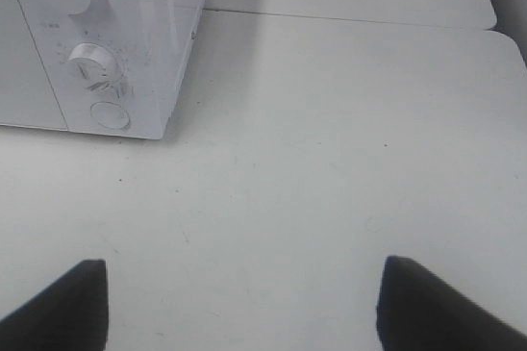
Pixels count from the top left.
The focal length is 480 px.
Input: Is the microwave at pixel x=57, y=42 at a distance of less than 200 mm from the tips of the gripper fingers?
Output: no
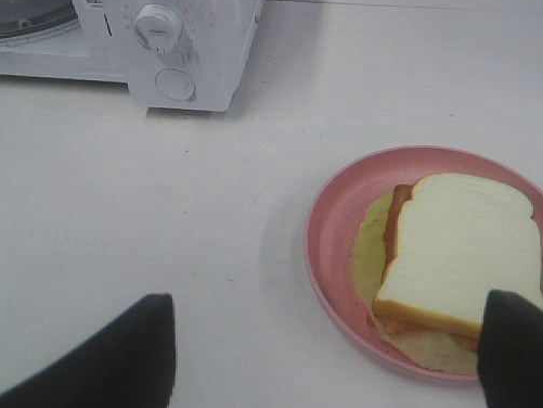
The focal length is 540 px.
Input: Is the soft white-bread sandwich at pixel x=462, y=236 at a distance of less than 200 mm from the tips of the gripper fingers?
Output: no
